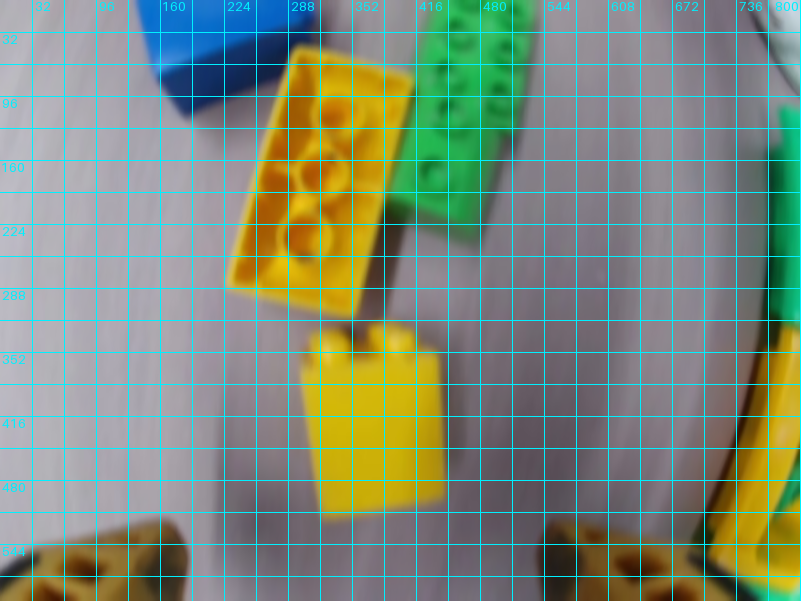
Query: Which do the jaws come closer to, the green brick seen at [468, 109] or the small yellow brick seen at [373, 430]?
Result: Closer one's the small yellow brick.
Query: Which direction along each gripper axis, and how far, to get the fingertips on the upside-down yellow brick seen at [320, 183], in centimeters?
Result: 1.4 cm to the left, 6.8 cm up and 5.6 cm forward from the fingertips.
